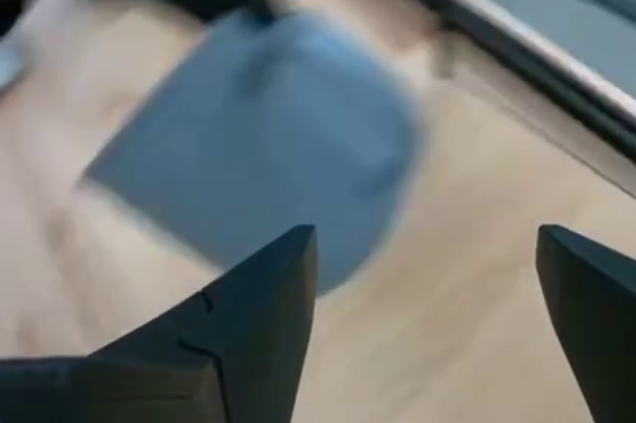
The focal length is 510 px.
I need to line up with the mug. How far sideways? Roughly is fine. 5 cm left.
Advance the TCP 3 cm along its approach direction: would it remain short of the mug? Yes.
